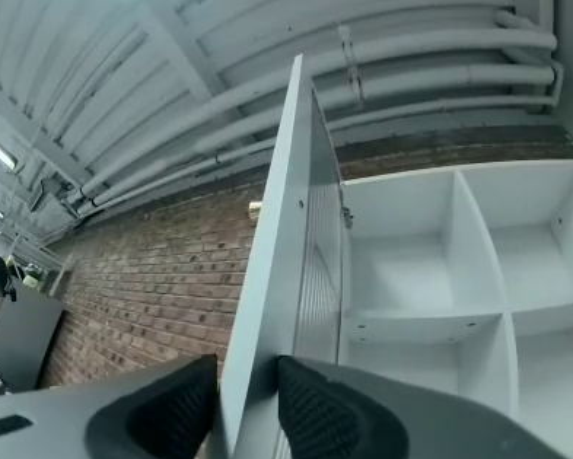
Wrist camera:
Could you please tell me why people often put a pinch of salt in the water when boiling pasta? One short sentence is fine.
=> Salt in the water seasons the pasta as it cooks.
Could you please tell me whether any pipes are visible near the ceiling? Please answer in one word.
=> Yes
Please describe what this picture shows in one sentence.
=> A gripper with two dark, textured fingertips is at the edge of an open white cabinet door, with empty white shelves to the right and a brick wall and a ceiling with pipes behind.
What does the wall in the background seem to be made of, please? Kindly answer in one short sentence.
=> The wall seems to be made of brick.
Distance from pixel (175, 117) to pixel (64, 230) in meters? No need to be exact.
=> 2.7m
